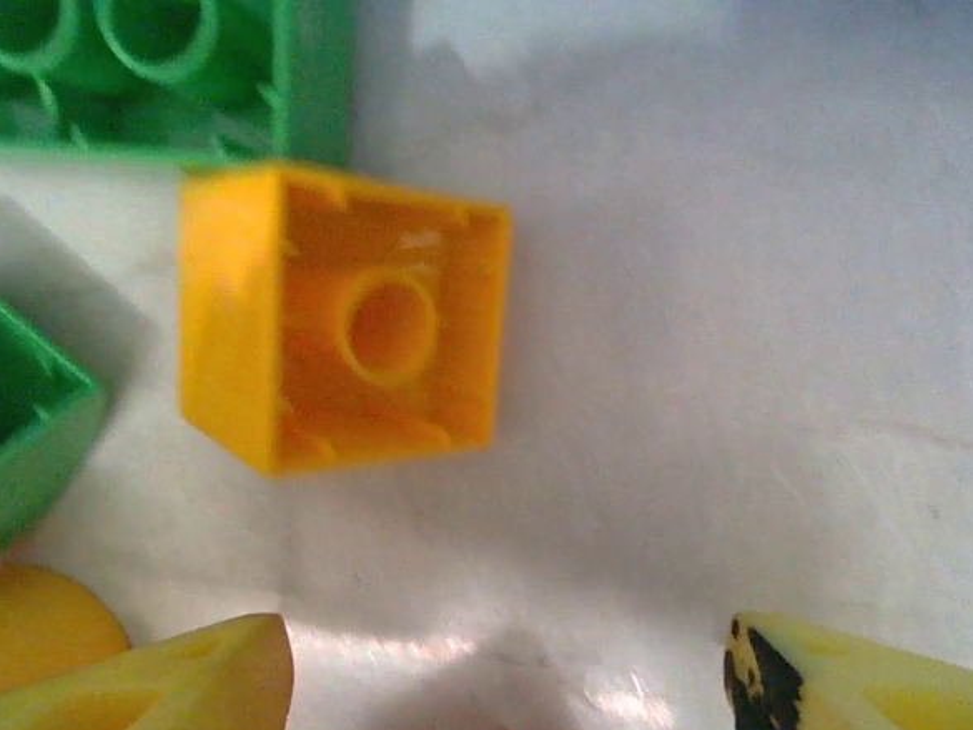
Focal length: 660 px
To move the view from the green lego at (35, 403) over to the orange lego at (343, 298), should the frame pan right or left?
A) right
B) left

A

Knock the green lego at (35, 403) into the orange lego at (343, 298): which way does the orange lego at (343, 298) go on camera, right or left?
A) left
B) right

B

